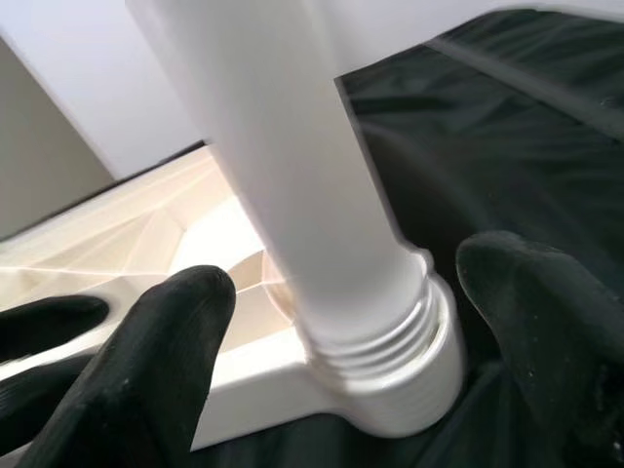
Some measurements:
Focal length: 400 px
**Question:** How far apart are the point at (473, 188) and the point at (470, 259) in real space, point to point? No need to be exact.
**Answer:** 19 cm

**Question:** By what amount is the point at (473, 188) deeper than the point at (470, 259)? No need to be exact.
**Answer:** 17 cm

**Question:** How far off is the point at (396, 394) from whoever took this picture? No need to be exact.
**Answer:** 14 cm

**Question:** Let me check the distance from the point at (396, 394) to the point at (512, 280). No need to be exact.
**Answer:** 8 cm

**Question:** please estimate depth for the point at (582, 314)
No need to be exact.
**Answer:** 6 cm

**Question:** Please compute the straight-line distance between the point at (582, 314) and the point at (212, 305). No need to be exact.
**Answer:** 7 cm

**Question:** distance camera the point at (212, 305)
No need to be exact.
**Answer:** 9 cm

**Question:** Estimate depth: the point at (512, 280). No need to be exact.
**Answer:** 8 cm

